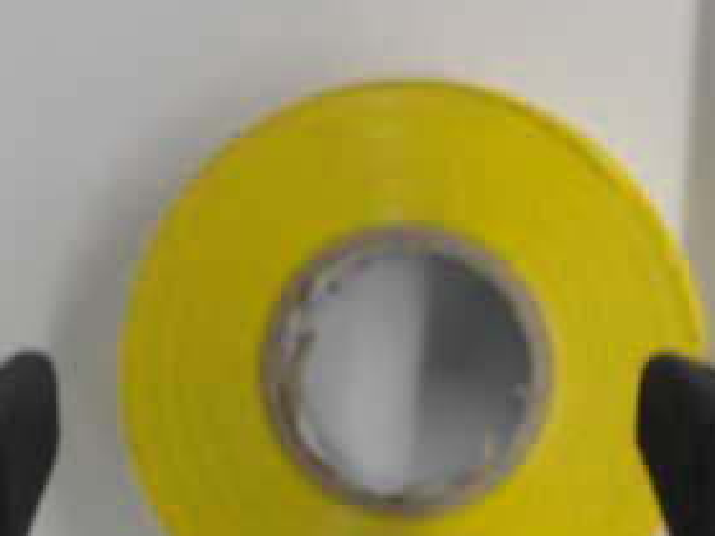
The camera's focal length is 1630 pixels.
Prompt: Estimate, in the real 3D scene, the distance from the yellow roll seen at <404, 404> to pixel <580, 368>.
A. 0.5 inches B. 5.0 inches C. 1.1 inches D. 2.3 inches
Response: C

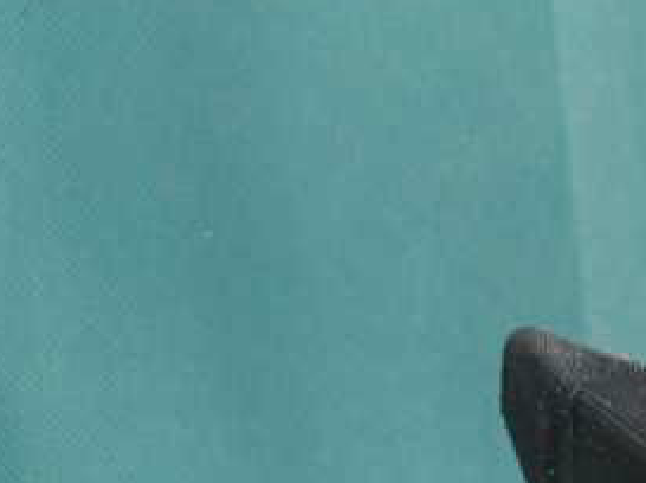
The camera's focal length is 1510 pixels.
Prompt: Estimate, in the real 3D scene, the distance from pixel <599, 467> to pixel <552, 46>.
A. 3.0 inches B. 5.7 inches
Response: B

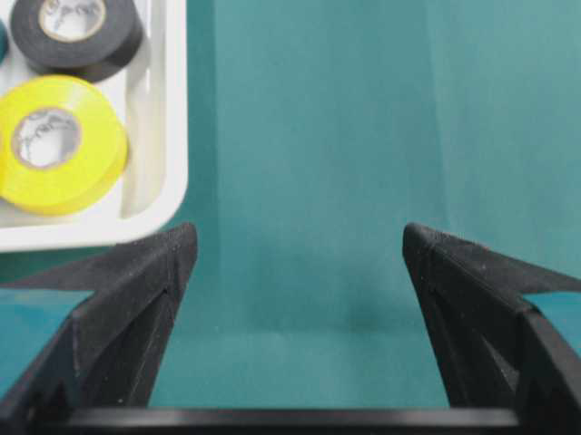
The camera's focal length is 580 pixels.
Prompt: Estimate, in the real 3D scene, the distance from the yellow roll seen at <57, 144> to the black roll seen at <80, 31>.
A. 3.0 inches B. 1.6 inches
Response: A

